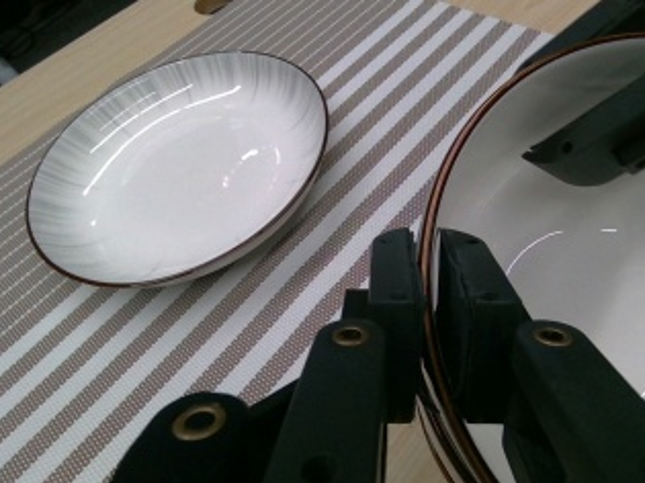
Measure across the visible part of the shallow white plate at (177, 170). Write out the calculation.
Physical size: about 17.5 cm
Opposite edges: (36, 243), (322, 100)
Size in the image = sqrt((322 - 36)^2 + (243 - 100)^2) = 320 px
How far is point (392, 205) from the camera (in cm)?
25.6
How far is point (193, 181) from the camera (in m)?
0.279
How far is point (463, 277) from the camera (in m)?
0.079
